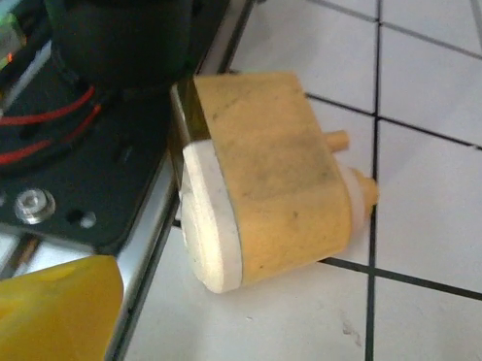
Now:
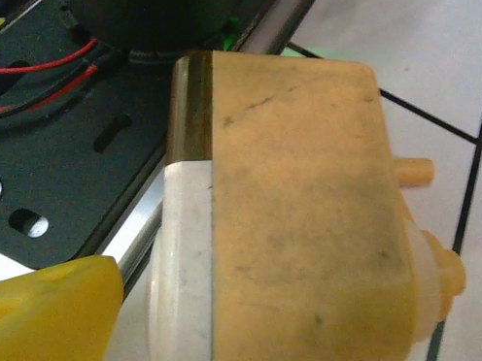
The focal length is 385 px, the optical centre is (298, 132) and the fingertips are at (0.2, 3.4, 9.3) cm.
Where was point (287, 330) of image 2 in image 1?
[279, 223]
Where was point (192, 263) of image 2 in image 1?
[217, 195]
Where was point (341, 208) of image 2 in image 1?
[294, 153]
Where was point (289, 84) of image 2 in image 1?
[245, 90]
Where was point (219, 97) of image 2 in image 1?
[205, 103]
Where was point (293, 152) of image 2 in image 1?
[258, 127]
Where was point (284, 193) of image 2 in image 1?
[259, 151]
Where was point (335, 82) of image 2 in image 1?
[273, 84]
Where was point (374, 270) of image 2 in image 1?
[321, 183]
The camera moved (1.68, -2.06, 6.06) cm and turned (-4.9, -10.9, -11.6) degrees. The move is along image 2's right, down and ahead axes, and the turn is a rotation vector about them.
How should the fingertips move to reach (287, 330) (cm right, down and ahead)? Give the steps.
In image 1: (279, 223)
Lens distortion: small
With the camera's turn undone = (279, 223) rotated by (4.9, 10.9, 11.6) degrees = (337, 191)
Disparity in y = 191 - 330 = -139 px
Pixels from centre = 191 - 132 = 59 px
Depth = (focal length * move down - pixels from centre * move ahead) / disparity = (385 * (-2.06) - 59 * 6.06) / (-139) = (-793.1 - 357.54) / (-139) = -1150.64 / (-139) = 8.3 cm
Right of the camera = (x - centre x) * depth / focal length = (287 - 298) * 8.3 / 385 = -0.2 cm
Down from the camera = (y - centre y) * depth / focal length = (330 - 132) * 8.3 / 385 = 4.3 cm
Offset = (right, down, depth) - fingertips = (-0.2, 4.3, 8.3) - (0.2, 3.4, 9.3) = (-0.4, 0.9, -1.0) cm
Between the fingers? yes
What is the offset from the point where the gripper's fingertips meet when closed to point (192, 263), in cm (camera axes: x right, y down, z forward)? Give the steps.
In image 1: (217, 195)
Lens distortion: small
With the camera's turn undone = (217, 195) rotated by (4.9, 10.9, 11.6) degrees = (284, 151)
Disparity in y = 151 - 263 = -112 px
Pixels from centre = 151 - 132 = 19 px
Depth = (focal length * move down - pixels from centre * move ahead) / disparity = (385 * (-2.06) - 19 * 6.06) / (-112) = (-793.1 - 115.14) / (-112) = -908.24 / (-112) = 8.1 cm
Right of the camera = (x - centre x) * depth / focal length = (192 - 298) * 8.1 / 385 = -2.2 cm
Down from the camera = (y - centre y) * depth / focal length = (263 - 132) * 8.1 / 385 = 2.8 cm
Offset = (right, down, depth) - fingertips = (-2.2, 2.8, 8.1) - (0.2, 3.4, 9.3) = (-2.4, -0.6, -1.2) cm
Between the fingers? maybe
